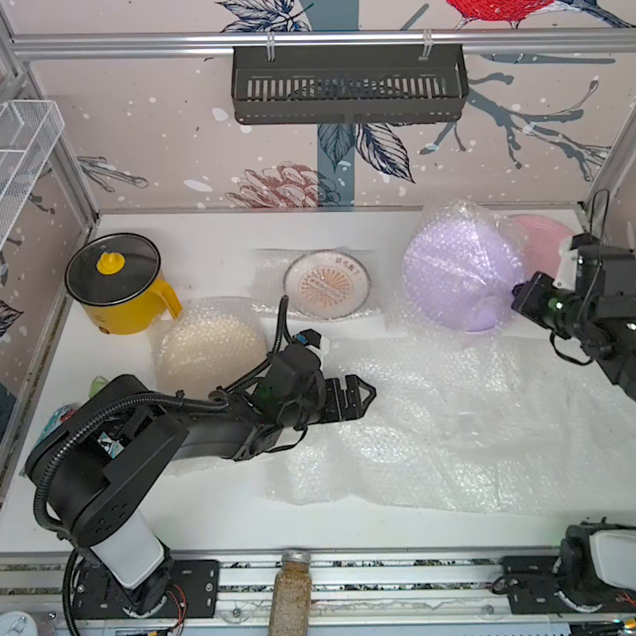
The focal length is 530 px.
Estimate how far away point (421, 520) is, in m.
0.81
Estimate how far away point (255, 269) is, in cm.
108.5
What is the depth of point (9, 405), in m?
0.97
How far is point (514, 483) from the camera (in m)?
0.84
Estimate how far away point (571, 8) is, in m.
0.93
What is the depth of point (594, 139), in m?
1.13
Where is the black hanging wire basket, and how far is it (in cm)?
(289, 86), 108.2 cm
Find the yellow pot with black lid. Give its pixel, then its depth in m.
(114, 276), 0.953 m
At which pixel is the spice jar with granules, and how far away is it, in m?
(292, 589), 0.705 m
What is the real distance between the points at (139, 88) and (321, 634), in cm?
96.9
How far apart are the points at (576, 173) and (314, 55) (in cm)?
67.3
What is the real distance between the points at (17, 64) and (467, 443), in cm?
103.7
